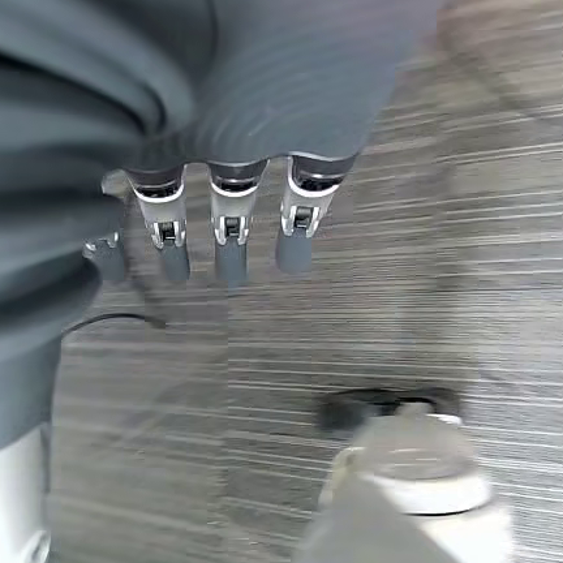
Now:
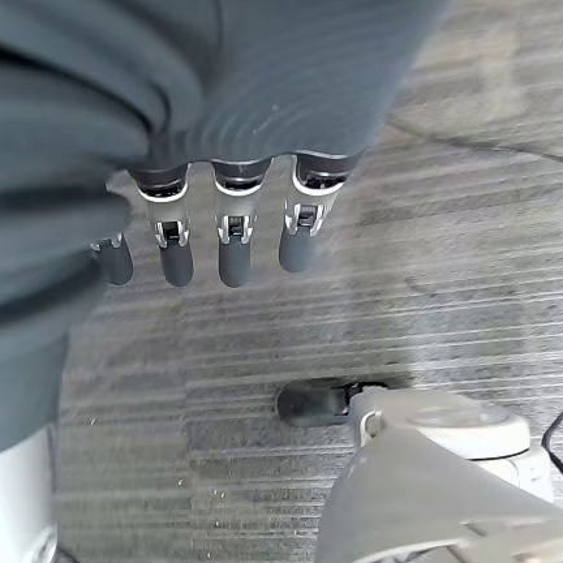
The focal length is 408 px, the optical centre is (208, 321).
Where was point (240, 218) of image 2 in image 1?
on the gripper
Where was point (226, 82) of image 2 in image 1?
on the gripper
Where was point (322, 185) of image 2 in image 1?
on the gripper
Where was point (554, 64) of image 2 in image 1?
out of view
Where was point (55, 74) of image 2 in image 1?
on the gripper
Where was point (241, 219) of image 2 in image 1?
on the gripper
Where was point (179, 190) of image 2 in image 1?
on the gripper
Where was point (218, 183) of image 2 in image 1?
on the gripper
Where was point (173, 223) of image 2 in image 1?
on the gripper
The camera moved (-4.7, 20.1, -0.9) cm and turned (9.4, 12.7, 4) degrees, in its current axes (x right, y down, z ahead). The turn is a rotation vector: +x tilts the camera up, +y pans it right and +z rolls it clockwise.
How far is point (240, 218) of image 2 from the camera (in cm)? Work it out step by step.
Same point in image 1: it moves with the camera, so can't triangulate
Depth by eye ≈ 16.0 cm
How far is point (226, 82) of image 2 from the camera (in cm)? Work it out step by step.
Same point in image 1: it moves with the camera, so can't triangulate
Depth by eye ≈ 7.2 cm
